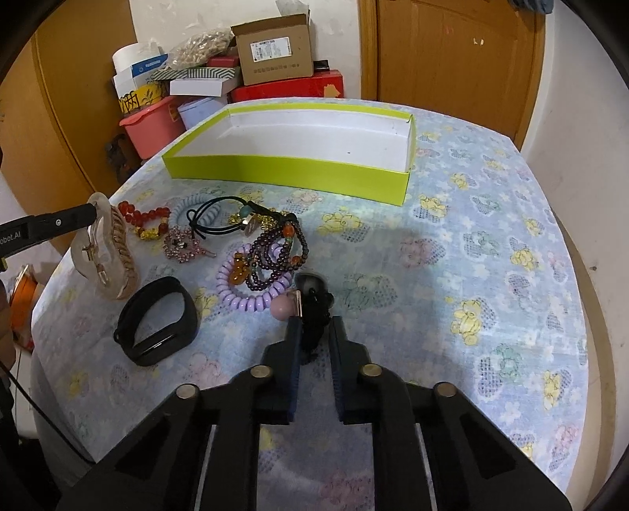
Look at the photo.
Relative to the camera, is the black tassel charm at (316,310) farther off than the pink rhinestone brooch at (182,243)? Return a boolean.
False
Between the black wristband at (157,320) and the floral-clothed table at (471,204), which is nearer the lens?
Going with the black wristband.
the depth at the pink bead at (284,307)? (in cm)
Its depth is about 13 centimeters.
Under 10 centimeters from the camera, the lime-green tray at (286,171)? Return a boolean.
False
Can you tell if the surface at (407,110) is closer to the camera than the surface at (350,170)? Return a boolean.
False
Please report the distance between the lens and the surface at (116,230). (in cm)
It's about 14 centimeters away.
